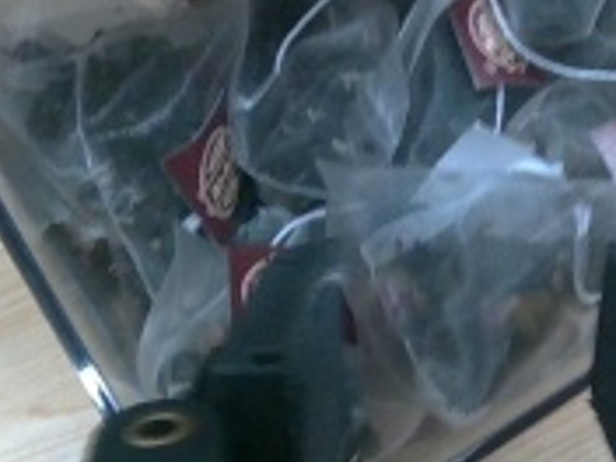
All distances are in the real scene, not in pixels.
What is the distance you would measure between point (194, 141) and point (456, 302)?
51mm

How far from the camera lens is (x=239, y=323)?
8.7 cm

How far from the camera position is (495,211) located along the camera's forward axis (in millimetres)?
123

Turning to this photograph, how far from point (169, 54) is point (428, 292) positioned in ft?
0.196

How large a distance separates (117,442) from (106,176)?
0.068 metres

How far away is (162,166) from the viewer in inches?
5.14

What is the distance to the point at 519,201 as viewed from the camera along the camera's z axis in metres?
0.123

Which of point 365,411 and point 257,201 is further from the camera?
point 257,201

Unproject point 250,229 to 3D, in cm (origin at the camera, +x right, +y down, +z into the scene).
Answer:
(-0.9, 0.0, 13.4)

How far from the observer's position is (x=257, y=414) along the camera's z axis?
7.6 cm

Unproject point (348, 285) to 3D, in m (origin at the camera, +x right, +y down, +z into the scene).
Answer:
(0.006, 0.008, 0.104)

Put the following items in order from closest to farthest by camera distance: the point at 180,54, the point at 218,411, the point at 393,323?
the point at 218,411
the point at 393,323
the point at 180,54

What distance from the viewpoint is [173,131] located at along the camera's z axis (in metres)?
0.131

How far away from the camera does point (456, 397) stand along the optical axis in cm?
12.1

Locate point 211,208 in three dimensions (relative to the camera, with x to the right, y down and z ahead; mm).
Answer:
(-16, -4, 131)

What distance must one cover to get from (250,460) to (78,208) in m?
0.071

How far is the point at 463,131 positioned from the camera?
0.136 metres

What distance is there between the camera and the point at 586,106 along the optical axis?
13.3 cm

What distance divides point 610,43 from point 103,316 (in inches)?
3.92

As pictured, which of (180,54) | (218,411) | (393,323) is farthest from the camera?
(180,54)

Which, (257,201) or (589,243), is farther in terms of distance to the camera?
(257,201)

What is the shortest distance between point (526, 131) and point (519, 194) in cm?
1.6

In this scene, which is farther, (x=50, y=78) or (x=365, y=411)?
(x=50, y=78)
